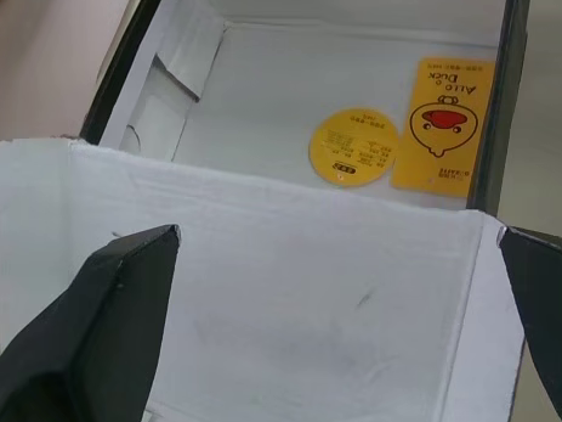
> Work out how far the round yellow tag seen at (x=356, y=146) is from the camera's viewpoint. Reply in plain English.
The round yellow tag seen at (x=356, y=146) sits 24 centimetres from the camera.
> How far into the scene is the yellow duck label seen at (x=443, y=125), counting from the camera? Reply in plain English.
The yellow duck label seen at (x=443, y=125) lies at roughly 23 centimetres from the camera.
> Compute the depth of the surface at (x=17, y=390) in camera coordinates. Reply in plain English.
The estimated depth of the surface at (x=17, y=390) from the camera is 6 centimetres.
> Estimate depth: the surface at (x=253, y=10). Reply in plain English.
The distance between the lens and the surface at (x=253, y=10) is 27 centimetres.
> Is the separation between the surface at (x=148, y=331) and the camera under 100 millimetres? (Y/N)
Y.
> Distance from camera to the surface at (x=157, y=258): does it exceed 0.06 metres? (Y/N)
Y.
